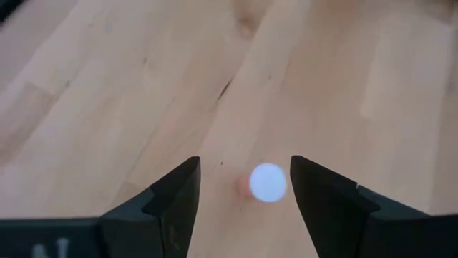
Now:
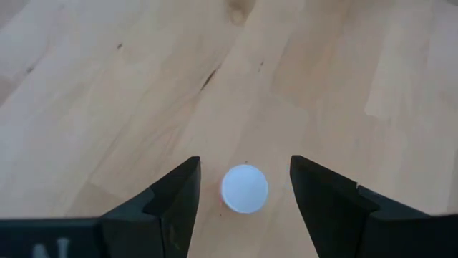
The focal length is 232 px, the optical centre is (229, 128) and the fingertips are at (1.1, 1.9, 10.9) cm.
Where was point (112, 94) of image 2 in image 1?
[141, 104]
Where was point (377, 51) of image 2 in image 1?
[370, 60]
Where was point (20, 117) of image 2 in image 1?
[62, 126]
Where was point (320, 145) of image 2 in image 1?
[322, 145]
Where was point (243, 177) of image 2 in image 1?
[266, 174]
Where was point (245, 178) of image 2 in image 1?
[268, 174]
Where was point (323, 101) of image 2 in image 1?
[323, 106]
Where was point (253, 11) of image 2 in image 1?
[261, 26]
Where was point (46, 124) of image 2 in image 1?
[85, 131]
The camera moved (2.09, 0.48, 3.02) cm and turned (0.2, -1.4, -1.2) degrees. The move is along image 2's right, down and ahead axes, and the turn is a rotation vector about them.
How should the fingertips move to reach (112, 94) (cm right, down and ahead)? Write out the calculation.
In image 1: (141, 104)
Lens distortion: small
Without the rotation = (141, 104) rotated by (-0.2, 1.4, 1.2) degrees = (148, 103)
Parallax in x = 148 - 112 = 36 px
Pixels from centre = 148 - 229 = -81 px
Depth = (focal length * move right - pixels from centre * move ahead) / parallax = (232 * 2.09 - (-81) * 3.02) / 36 = (484.88 - (-244.62)) / 36 = 729.5 / 36 = 20.3 cm
Right of the camera = (x - centre x) * depth / focal length = (112 - 229) * 20.3 / 232 = -10.2 cm
Down from the camera = (y - centre y) * depth / focal length = (94 - 128) * 20.3 / 232 = -3.0 cm
Offset = (right, down, depth) - fingertips = (-10.2, -3.0, 20.3) - (1.1, 1.9, 10.9) = (-11.3, -4.9, 9.4) cm
Between the fingers? no
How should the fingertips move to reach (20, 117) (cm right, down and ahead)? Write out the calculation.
In image 1: (62, 126)
Lens distortion: small
Without the rotation = (62, 126) rotated by (-0.2, 1.4, 1.2) degrees = (71, 123)
Parallax in x = 71 - 20 = 51 px
Pixels from centre = 71 - 229 = -158 px
Depth = (focal length * move right - pixels from centre * move ahead) / parallax = (232 * 2.09 - (-158) * 3.02) / 51 = (484.88 - (-477.16)) / 51 = 962.04 / 51 = 18.9 cm
Right of the camera: about -17.3 cm
Down from the camera: about -0.8 cm
Offset = (right, down, depth) - fingertips = (-17.3, -0.8, 18.9) - (1.1, 1.9, 10.9) = (-18.4, -2.7, 8.0) cm
Between the fingers? no
